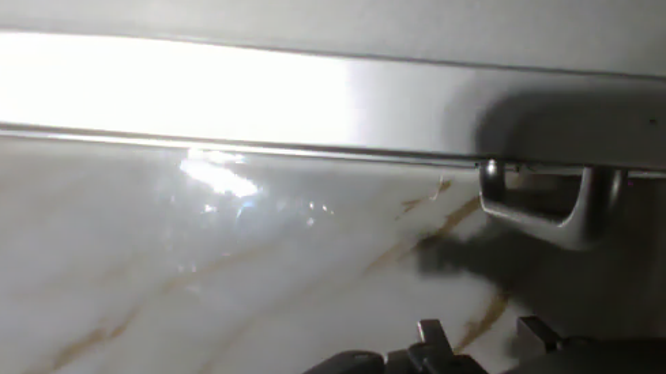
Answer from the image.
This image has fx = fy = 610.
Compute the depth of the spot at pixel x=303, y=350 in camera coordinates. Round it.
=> 43 cm
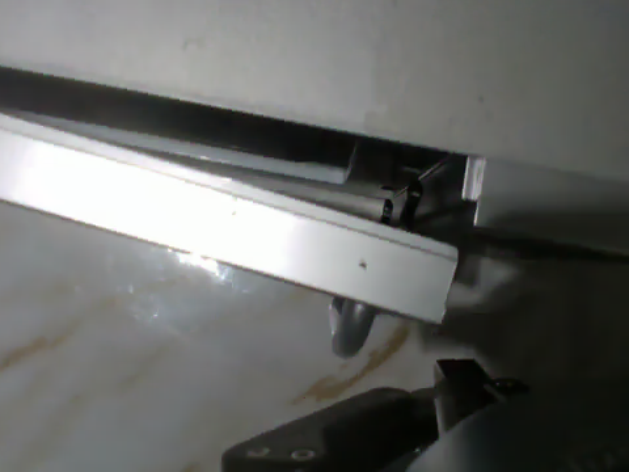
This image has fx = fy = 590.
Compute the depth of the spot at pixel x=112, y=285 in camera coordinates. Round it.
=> 48 cm
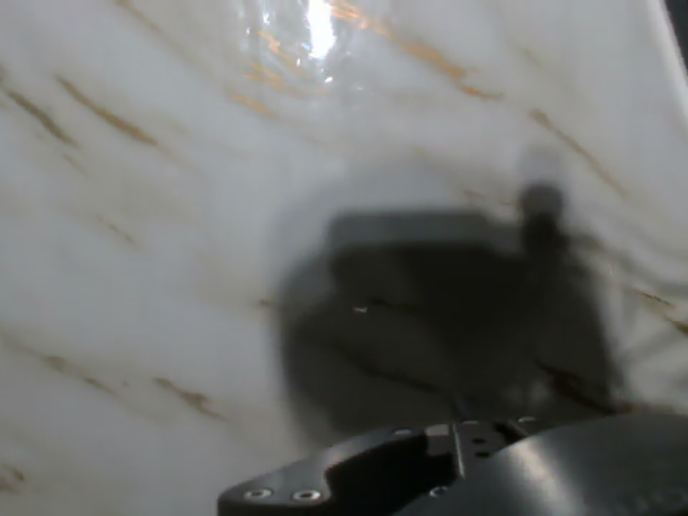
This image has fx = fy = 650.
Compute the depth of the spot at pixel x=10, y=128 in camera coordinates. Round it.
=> 40 cm
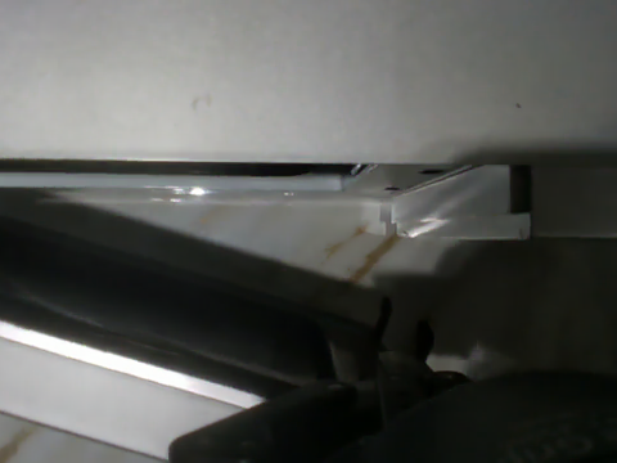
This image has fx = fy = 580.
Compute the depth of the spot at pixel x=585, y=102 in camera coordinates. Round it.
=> 19 cm
